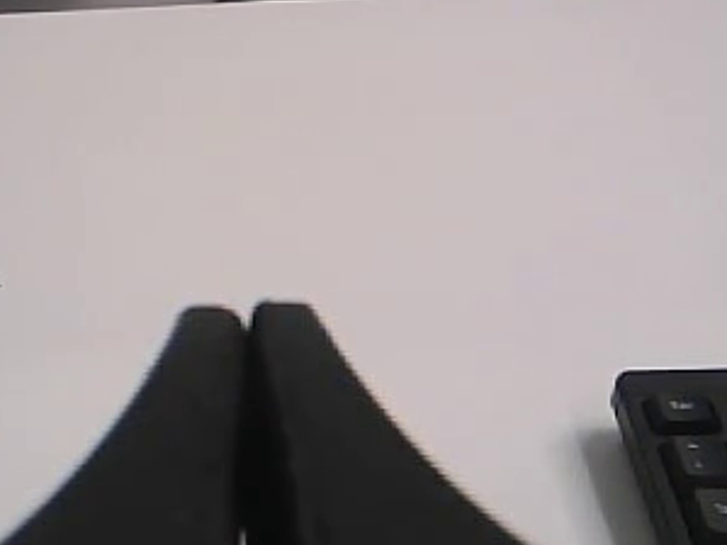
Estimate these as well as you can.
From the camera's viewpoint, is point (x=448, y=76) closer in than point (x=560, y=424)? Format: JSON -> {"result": false}
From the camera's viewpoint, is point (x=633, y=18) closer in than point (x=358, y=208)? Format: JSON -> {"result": false}
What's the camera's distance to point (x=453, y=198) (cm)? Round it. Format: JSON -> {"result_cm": 49}
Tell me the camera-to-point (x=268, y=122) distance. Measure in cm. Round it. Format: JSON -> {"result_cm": 53}
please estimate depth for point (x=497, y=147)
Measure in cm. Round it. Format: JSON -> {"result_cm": 52}
